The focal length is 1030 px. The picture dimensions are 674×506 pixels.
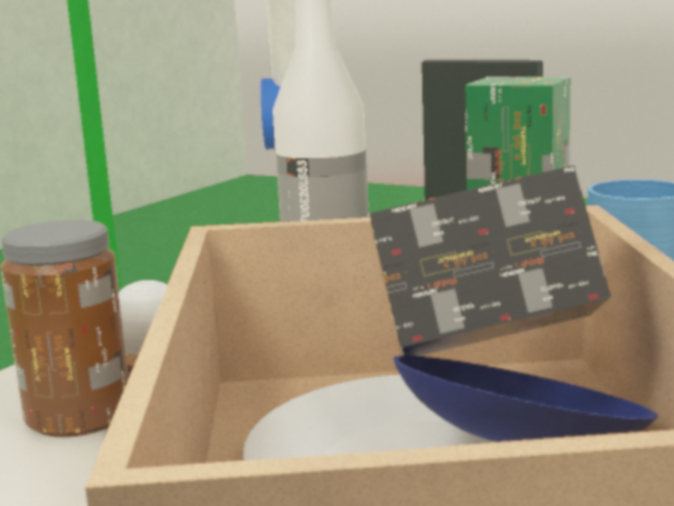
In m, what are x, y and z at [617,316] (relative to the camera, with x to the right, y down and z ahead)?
(0.189, 0.042, 0.682)

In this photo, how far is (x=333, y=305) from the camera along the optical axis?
0.76 metres

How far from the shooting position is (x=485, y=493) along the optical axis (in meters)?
0.37

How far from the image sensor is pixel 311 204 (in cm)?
84.9

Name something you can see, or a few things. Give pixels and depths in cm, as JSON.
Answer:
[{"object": "jar", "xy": [65, 326], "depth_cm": 67.1}, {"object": "bowl", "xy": [514, 413], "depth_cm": 51.5}, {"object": "box", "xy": [490, 262], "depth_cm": 58.5}]

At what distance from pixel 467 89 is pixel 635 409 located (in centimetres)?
36.9

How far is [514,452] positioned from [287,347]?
0.41 meters

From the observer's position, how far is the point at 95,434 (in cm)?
69.8

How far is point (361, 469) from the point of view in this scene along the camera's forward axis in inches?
14.44

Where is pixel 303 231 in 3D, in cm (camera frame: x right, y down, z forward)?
(-2.4, -1.5, 74.3)

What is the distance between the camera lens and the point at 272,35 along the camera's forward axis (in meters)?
1.03

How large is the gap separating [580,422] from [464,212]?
14.4cm

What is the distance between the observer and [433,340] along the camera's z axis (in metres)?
0.58

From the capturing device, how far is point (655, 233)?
0.81 m

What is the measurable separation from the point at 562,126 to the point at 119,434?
58.4 cm
